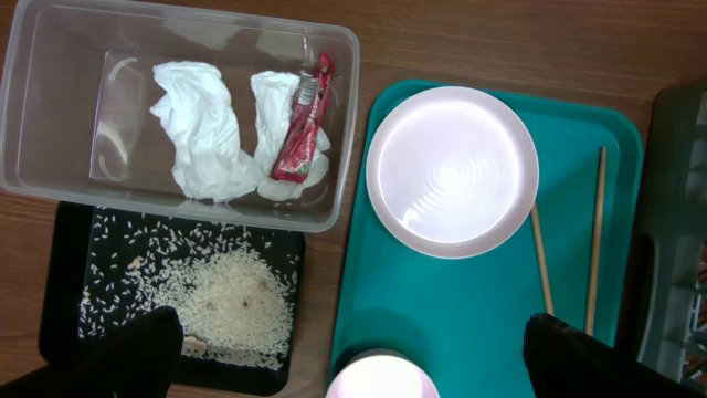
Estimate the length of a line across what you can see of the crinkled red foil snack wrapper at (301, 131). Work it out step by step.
Actual span ≈ 13.5 cm
Edge pixels: (287, 180), (325, 54)
Span in the image = √((325 - 287)² + (180 - 54)²) = 132 px
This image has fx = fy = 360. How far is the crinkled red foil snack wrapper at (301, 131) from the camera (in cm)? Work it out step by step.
Distance = focal length × actual span / span in the image = 360 × 13.5 / 132 = 36.8 cm
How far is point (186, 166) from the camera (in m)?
0.390
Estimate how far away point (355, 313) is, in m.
0.404
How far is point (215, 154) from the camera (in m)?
0.388
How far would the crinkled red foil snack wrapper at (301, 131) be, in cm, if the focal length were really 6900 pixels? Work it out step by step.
Distance = focal length × actual span / span in the image = 6900 × 13.5 / 132 = 705.7 cm
